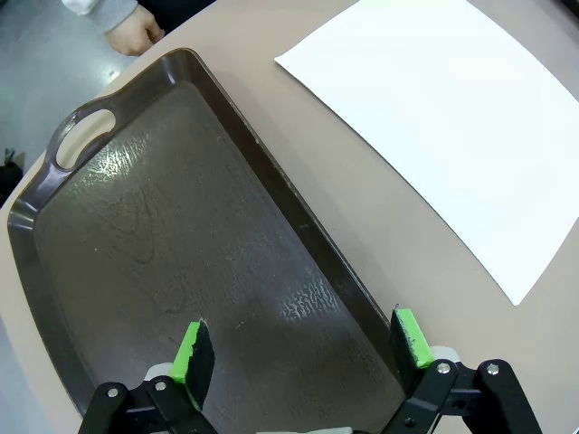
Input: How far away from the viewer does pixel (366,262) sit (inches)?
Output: about 9.5in
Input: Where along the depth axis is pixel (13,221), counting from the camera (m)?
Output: about 0.271m
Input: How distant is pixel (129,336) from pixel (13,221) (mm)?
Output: about 202mm
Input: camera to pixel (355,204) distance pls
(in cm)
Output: about 24.8cm
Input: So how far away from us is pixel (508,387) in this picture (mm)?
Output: about 75mm
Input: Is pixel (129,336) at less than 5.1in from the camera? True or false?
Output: false
